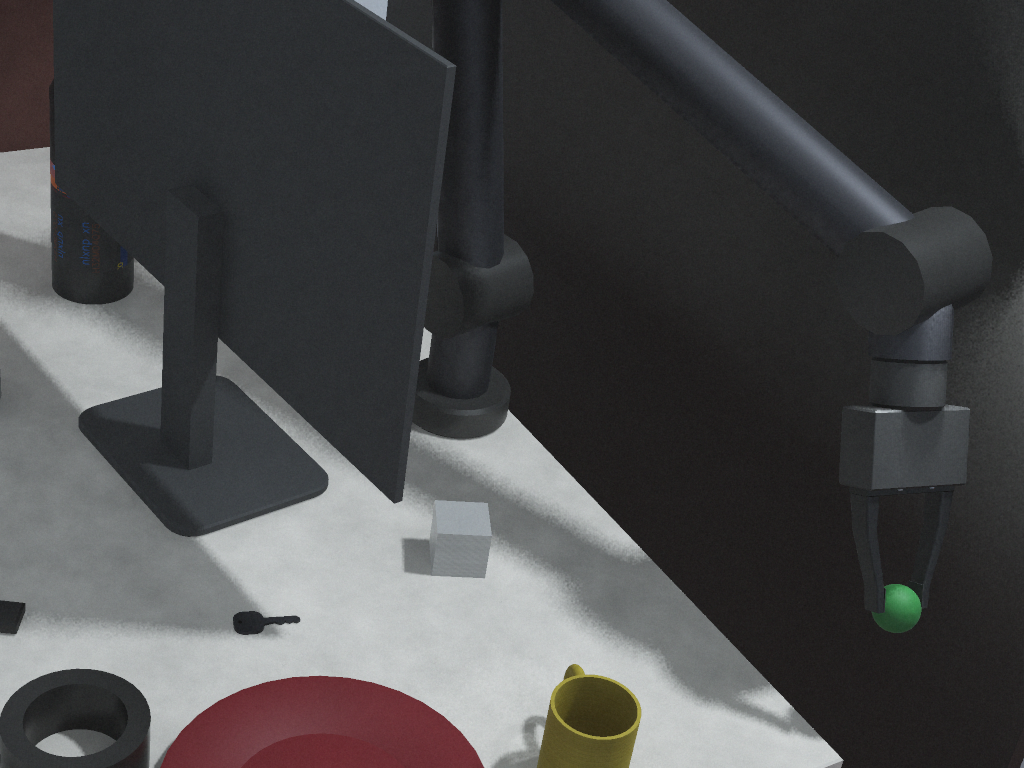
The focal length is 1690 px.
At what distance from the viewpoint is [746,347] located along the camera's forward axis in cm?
176.9

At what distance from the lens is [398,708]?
4.465ft

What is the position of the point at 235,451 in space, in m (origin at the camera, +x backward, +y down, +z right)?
(-1.628, 0.065, -0.267)

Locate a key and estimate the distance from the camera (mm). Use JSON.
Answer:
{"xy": [257, 622], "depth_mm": 1438}

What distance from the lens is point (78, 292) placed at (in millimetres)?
1825

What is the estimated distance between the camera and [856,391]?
5.366 ft

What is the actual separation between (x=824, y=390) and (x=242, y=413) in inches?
22.81

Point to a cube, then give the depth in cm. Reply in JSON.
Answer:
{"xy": [460, 539], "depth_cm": 150.7}

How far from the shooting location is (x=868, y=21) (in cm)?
153.0

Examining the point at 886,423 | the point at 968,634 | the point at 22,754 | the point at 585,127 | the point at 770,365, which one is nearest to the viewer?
the point at 22,754

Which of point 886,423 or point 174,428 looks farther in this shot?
point 174,428

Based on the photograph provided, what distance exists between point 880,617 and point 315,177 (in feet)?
1.88

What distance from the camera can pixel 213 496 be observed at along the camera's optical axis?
1564 millimetres

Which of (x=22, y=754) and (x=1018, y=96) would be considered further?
(x=1018, y=96)

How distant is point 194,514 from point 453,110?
0.44 m

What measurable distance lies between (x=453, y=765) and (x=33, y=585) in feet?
1.33

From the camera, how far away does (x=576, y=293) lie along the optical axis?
2031 mm

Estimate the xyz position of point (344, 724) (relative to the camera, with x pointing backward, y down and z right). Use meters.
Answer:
(-1.347, 0.272, -0.134)

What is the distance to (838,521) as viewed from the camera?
1.69m
